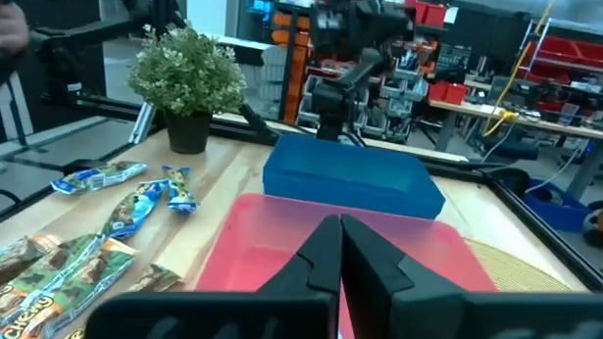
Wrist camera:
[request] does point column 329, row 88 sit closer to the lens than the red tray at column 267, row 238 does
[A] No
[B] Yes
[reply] A
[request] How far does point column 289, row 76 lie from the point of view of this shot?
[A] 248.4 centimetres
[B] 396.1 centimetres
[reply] A
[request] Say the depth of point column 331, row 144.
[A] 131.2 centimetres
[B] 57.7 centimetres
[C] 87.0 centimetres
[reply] B
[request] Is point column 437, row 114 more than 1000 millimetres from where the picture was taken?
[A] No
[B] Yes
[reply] B
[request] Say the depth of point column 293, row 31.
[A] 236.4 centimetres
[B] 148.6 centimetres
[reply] A
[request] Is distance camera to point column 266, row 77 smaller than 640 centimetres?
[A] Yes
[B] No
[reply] A
